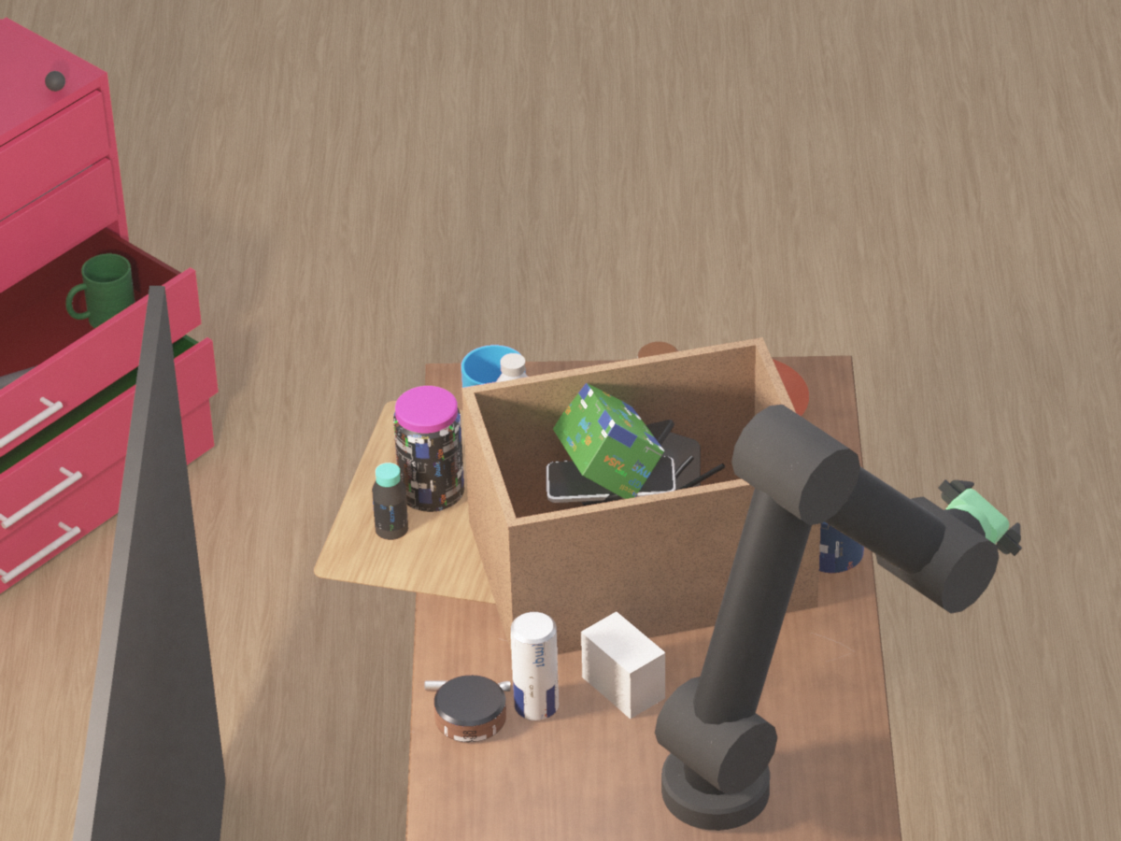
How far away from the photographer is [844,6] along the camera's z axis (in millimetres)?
6713

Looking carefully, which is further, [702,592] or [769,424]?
[702,592]

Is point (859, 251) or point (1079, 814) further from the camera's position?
point (859, 251)

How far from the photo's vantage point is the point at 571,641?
4230 mm

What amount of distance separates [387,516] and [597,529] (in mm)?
362

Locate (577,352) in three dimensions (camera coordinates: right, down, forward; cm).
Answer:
(2.9, -11.4, 593.8)

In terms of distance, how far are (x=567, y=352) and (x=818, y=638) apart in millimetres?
1756

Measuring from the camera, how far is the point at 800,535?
12.617 ft

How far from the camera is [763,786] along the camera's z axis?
13.186ft

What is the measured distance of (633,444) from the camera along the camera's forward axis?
4.141 metres

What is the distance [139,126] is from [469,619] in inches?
94.71

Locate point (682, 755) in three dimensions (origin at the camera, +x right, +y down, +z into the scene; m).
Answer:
(0.138, 0.380, 3.982)

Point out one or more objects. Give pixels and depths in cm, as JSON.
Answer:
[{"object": "jar", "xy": [429, 448], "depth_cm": 436.2}, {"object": "bottle", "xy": [390, 503], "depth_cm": 436.1}]

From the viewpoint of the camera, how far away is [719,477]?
445.8 centimetres

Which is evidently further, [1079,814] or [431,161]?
[431,161]

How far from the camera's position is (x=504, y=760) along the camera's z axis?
4108 millimetres

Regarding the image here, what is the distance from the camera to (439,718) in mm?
4126

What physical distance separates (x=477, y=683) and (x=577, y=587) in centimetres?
16.5
